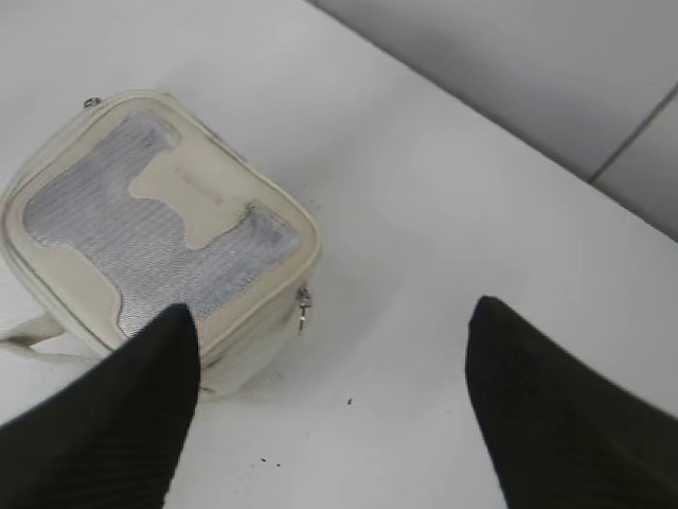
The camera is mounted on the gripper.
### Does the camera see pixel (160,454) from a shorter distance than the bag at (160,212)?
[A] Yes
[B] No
A

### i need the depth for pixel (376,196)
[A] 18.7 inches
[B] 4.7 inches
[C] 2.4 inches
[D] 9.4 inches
A

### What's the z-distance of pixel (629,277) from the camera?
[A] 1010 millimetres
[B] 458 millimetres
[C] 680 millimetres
B

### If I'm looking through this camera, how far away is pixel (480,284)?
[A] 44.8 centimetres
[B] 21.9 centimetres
A

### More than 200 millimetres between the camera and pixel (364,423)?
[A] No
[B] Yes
B

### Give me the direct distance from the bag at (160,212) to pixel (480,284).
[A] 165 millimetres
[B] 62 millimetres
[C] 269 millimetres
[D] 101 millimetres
C

